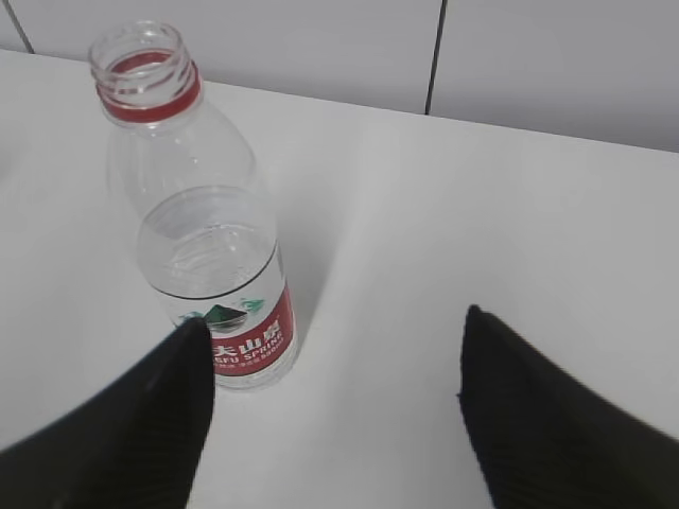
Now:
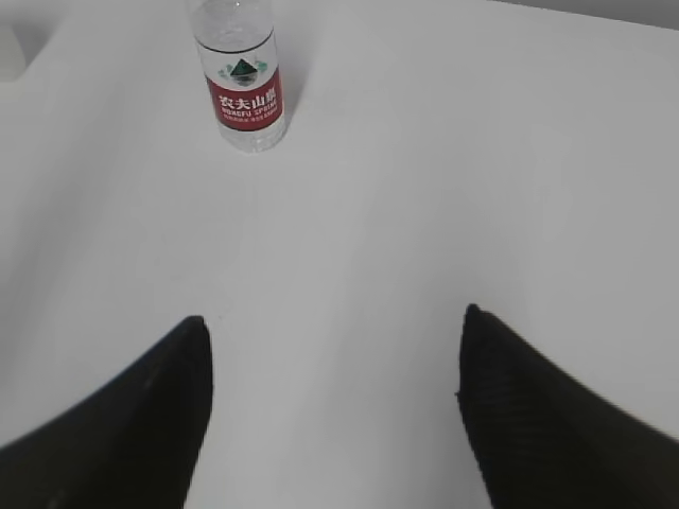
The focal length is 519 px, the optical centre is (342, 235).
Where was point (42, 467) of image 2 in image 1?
on the gripper
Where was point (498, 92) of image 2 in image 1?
[618, 290]
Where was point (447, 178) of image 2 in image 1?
hidden
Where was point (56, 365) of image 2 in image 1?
out of view
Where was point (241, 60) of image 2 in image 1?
[216, 306]
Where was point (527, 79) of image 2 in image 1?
[660, 267]
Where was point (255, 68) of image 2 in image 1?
[241, 311]
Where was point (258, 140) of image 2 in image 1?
[253, 382]
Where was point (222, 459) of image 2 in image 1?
out of view
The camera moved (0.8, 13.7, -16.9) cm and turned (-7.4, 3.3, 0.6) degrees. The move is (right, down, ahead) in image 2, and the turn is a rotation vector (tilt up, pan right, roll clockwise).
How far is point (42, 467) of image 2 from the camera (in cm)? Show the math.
Same point in image 1: it moves with the camera, so can't triangulate
Depth ≈ 6.7 cm
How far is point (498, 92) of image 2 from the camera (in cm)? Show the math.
Same point in image 1: (618, 290)
Lens distortion: small
With the camera's turn undone = (618, 290) rotated by (7.4, -3.3, -0.6) degrees = (580, 220)
Parallax in y = 220 - 92 = 128 px
Pixels from centre = 220 - 235 = -15 px
Depth = (focal length · move down - pixels from centre · move ahead) / parallax = (519 · 13.7 - (-15) · (-16.9)) / 128 = (7110.3 - 253.5) / 128 = 6856.8 / 128 = 53.6 cm
